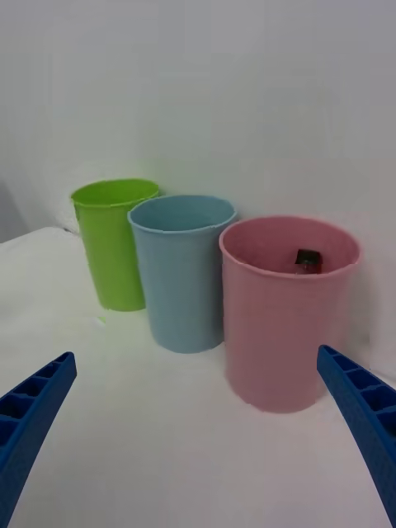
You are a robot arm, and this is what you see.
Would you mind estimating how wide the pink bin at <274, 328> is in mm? 150 mm
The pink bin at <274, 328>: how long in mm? 260 mm
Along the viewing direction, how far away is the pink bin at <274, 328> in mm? 364 mm
